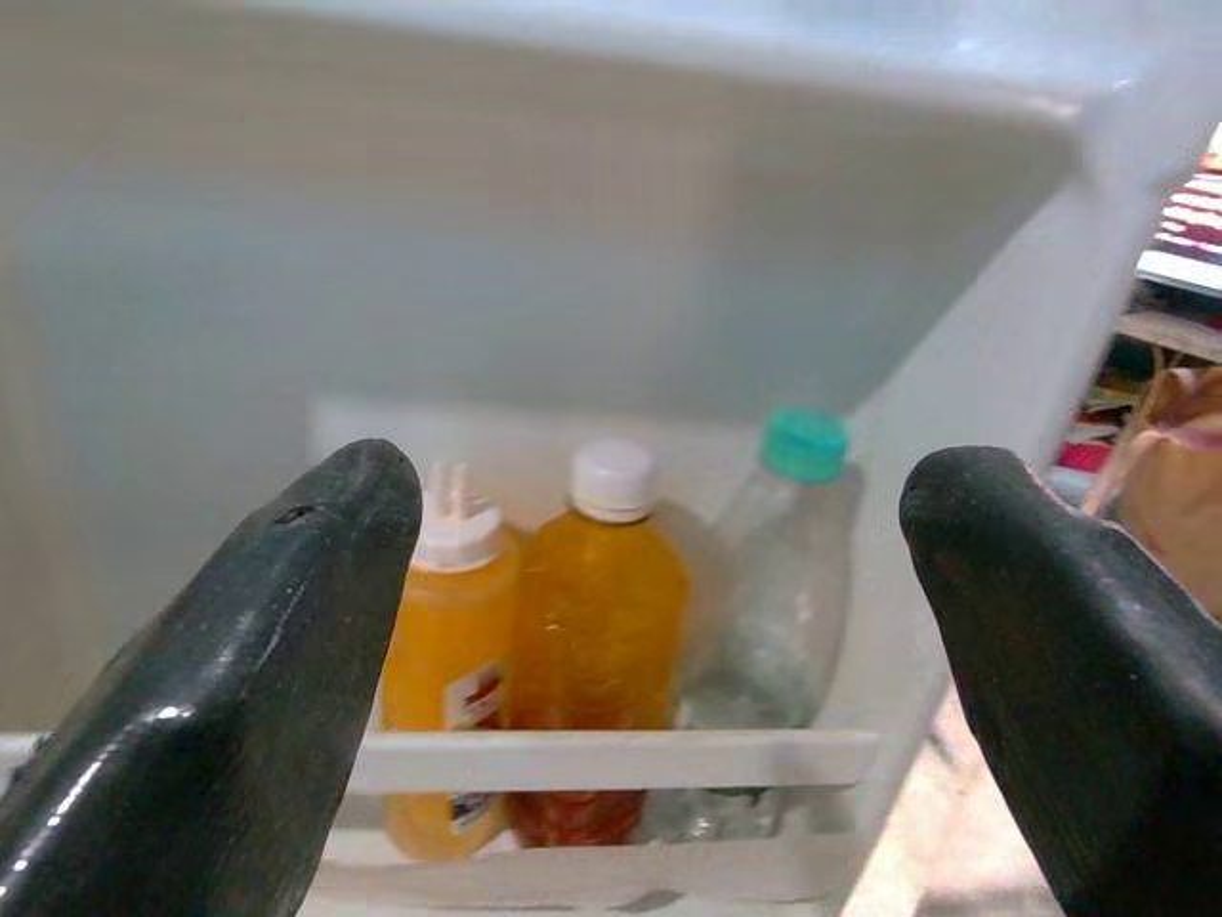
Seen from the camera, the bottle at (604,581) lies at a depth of 25.5 cm.
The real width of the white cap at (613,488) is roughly 2.6 cm.
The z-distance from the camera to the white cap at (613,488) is 24.1 cm.
